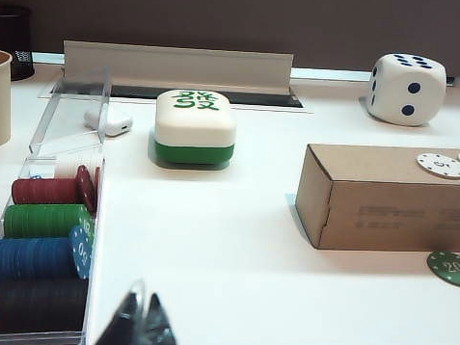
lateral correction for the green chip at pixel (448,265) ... Right
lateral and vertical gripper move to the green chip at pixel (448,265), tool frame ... 22.2 cm to the right and 18.5 cm down
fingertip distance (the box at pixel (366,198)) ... 29.4 cm
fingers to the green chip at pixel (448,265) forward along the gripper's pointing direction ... 19.8 cm
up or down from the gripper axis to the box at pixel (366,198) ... Down
